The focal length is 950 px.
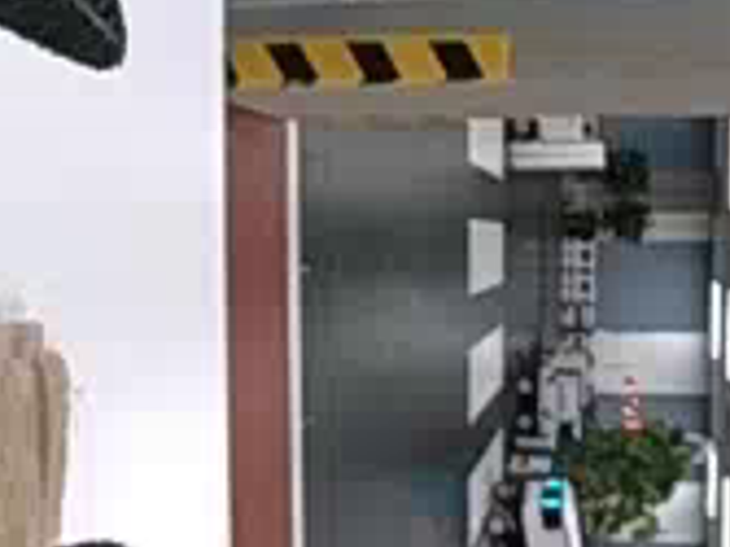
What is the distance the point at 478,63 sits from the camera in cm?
207.9

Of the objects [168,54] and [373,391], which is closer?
[168,54]

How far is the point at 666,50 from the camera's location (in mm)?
1952

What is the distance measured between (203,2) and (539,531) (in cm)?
705.0

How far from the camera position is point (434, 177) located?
214.63 inches

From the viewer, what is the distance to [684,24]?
1.940 metres

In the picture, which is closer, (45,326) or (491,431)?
(45,326)

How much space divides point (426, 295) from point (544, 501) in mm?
2845

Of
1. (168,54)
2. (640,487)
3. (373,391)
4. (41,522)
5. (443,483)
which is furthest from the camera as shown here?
(640,487)

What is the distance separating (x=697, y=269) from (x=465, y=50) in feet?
34.244

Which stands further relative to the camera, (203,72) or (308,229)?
(308,229)

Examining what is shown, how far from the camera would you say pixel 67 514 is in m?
0.433

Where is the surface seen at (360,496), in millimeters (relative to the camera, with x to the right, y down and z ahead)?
(-7, 927, 3946)

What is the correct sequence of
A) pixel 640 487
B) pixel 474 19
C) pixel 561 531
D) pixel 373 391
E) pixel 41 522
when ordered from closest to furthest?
pixel 41 522
pixel 474 19
pixel 373 391
pixel 561 531
pixel 640 487

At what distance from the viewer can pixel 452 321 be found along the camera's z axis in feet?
19.873

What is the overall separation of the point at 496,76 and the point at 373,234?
2.115 m

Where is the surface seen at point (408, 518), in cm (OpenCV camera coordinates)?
(23.5, 125.6, 483.6)

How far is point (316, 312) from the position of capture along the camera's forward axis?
11.213 feet

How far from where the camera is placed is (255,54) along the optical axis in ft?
7.227

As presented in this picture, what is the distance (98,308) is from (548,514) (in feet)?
23.717

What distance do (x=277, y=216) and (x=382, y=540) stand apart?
1.933m

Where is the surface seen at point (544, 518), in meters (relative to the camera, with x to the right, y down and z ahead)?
(1.410, 1.919, 7.244)

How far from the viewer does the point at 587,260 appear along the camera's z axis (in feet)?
39.659
